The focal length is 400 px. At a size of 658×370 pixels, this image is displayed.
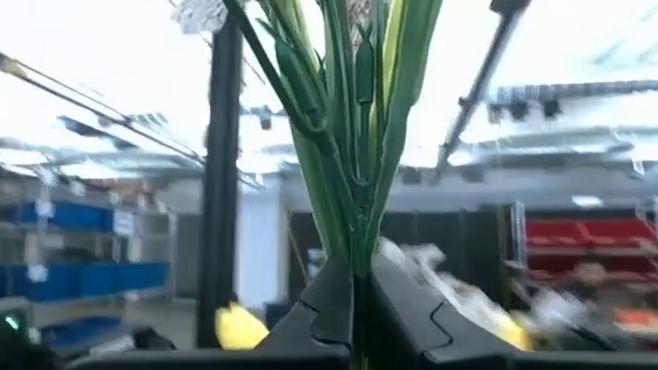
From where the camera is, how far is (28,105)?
10.467 ft

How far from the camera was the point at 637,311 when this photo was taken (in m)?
2.498

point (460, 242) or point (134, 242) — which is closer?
point (134, 242)

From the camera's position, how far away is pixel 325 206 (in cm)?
10.4

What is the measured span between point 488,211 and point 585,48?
1.702 metres

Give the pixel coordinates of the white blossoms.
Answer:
(204,7)

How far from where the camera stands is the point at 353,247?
0.331ft

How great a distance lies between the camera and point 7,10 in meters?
2.338

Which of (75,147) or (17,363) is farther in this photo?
(75,147)

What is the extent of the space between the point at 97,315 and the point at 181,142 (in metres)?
1.898

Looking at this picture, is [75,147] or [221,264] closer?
[221,264]

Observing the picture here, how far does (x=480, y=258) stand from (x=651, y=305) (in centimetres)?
146.6

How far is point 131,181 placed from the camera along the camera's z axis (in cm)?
374.5

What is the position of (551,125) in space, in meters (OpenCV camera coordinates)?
(2.369, -0.635, 4.243)

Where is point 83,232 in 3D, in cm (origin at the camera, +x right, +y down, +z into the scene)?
(-199.5, 38.8, 311.8)

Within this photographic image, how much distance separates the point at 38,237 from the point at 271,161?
248.2 cm

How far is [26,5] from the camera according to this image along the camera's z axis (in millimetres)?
2320

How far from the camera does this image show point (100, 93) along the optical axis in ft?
10.775
